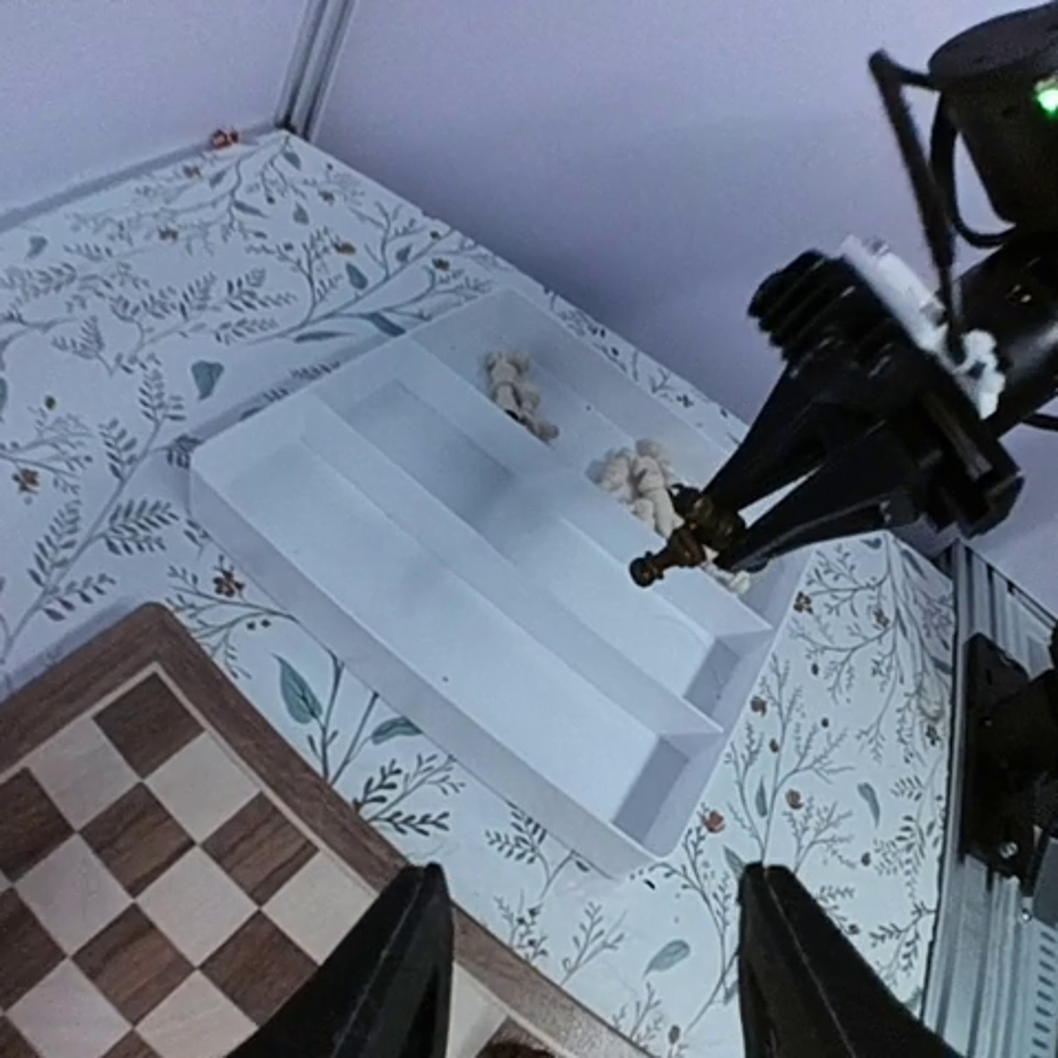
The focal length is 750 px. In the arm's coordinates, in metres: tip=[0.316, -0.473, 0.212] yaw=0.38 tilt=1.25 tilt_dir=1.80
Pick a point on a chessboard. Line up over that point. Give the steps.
Chessboard: pixel (126, 869)
Spot straight below the gripper: (362, 1009)
Offset right in the picture ≈ -0.088 m
Offset up in the picture ≈ 0.024 m
Picture right, in the arm's axes = (cos(yaw), sin(yaw)) = (cos(0.38), sin(0.38)) = (0.929, 0.371)
Picture up, in the arm's axes = (-sin(yaw), cos(yaw)) = (-0.371, 0.929)
Move = offset right · picture right + offset up · picture up = -0.088 · (0.929, 0.371) + 0.024 · (-0.371, 0.929) = (-0.091, -0.010) m
Goal = tip + move = (0.316, -0.473) + (-0.091, -0.010) = (0.225, -0.483) m
Length of the move = √((-0.091)² + (-0.010)²) = 0.092 m
Lined up before the move (within 0.02 m)? 0.092 ≥ 0.02, so no
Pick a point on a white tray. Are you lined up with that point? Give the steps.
White tray: pixel (446, 549)
Spot straight below the gripper: (362, 1009)
Offset right in the picture ≈ 0.004 m
Offset up in the picture ≈ 0.210 m
Picture right, in the arm's axes = (cos(yaw), sin(yaw)) = (cos(0.38), sin(0.38)) = (0.929, 0.371)
Picture up, in the arm's axes = (-sin(yaw), cos(yaw)) = (-0.371, 0.929)
Move = offset right · picture right + offset up · picture up = 0.004 · (0.929, 0.371) + 0.210 · (-0.371, 0.929) = (-0.074, 0.197) m
Goal = tip + move = (0.316, -0.473) + (-0.074, 0.197) = (0.242, -0.276) m
Length of the move = √((-0.074)² + 0.197²) = 0.210 m
Lined up (within 0.02 m)? 0.210 ≥ 0.02, so no
